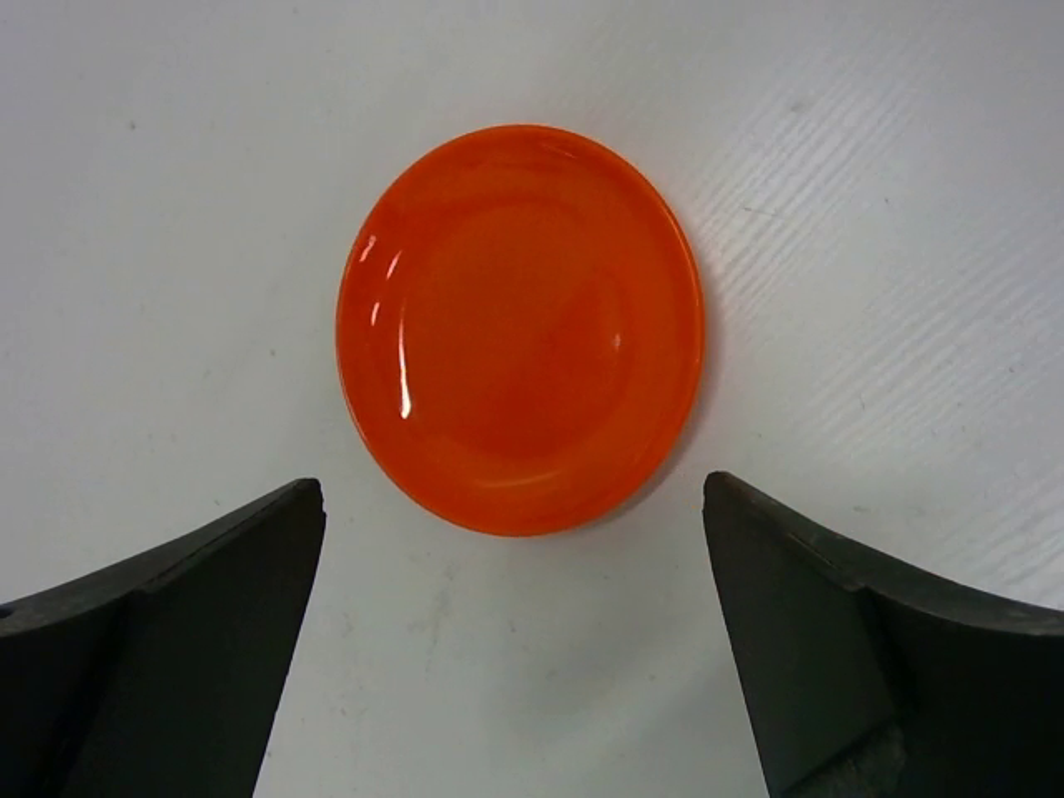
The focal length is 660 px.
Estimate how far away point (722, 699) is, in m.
0.233
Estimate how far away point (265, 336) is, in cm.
31.5
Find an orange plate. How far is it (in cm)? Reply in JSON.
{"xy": [522, 320], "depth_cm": 24.9}
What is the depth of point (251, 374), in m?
0.320
